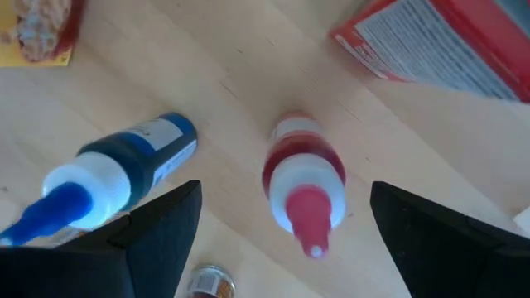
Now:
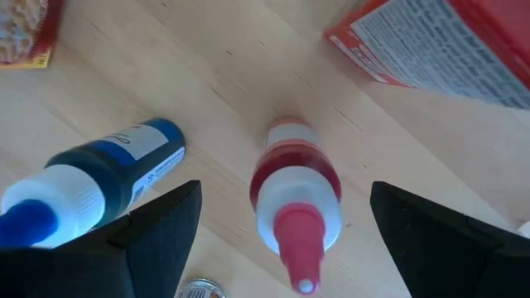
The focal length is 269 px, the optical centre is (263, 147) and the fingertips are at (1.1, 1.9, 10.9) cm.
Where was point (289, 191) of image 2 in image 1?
[299, 175]
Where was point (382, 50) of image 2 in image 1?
[383, 49]
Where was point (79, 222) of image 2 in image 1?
[110, 203]
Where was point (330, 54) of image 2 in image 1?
[334, 52]
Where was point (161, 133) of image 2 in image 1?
[176, 127]
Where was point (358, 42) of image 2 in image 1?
[362, 41]
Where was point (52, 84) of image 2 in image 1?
[72, 81]
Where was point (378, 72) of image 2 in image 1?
[379, 69]
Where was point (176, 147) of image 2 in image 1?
[190, 140]
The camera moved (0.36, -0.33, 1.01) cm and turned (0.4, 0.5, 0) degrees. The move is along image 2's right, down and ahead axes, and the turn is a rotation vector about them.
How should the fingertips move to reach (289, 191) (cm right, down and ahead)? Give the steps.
In image 1: (299, 175)
Lens distortion: small
With the camera's turn undone = (299, 175) rotated by (-0.4, -0.5, 0) degrees = (297, 177)
Parallax in y = 177 − 191 = -14 px
Pixels from centre = 177 − 147 = 30 px
Depth = (focal length × move down − pixels from centre × move ahead) ÷ parallax = (269 × (-0.33) − 30 × 1.01) ÷ (-14) = (-88.77 − 30.3) ÷ (-14) = -119.07 ÷ (-14) = 8.5 cm
Right of the camera = (x − centre x) × depth ÷ focal length = (289 − 263) × 8.5 ÷ 269 = 0.8 cm
Down from the camera = (y − centre y) × depth ÷ focal length = (191 − 147) × 8.5 ÷ 269 = 1.4 cm
Offset = (right, down, depth) − fingertips = (0.8, 1.4, 8.5) − (1.1, 1.9, 10.9) = (-0.3, -0.5, -2.4) cm
Between the fingers? maybe
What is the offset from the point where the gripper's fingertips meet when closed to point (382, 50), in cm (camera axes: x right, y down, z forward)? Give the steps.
In image 1: (383, 49)
Lens distortion: small
With the camera's turn undone = (383, 49) rotated by (-0.4, -0.5, 0) degrees = (380, 51)
Parallax in x = 380 − 382 = -2 px, too small to triangulate
Depth ≈ 9.3 cm
Right of the camera = (x − centre x) × depth ÷ focal length = (382 − 263) × 9.3 ÷ 269 = 4.1 cm
Down from the camera = (y − centre y) × depth ÷ focal length = (50 − 147) × 9.3 ÷ 269 = -3.4 cm
Offset = (right, down, depth) − fingertips = (4.1, -3.4, 9.3) − (1.1, 1.9, 10.9) = (3.0, -5.3, -1.6) cm
Between the fingers? no
